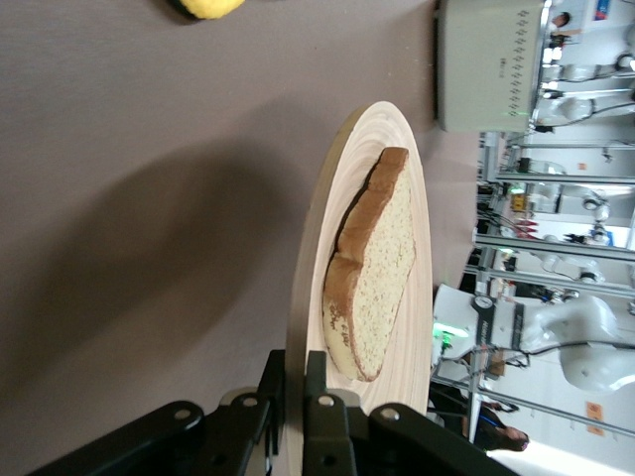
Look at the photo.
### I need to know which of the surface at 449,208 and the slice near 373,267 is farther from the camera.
The surface at 449,208.

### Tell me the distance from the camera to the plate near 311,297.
Approx. 15 centimeters.

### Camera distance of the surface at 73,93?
Approx. 18 centimeters.

